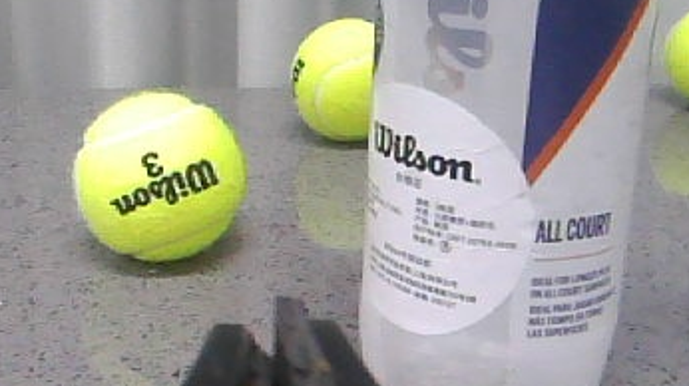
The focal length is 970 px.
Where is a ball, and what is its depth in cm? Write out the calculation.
Position in the image: (158, 170)
Edge pixels: (74, 177), (245, 177)
Size in the image = 245 − 74 = 171 px
Actual size ≈ 6.7 cm
Depth = focal length × actual size ÷ size in the image = 970 × 6.7 ÷ 171 = 38.0 cm
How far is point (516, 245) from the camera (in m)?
0.250
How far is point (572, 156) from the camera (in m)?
0.243
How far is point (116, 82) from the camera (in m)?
0.662
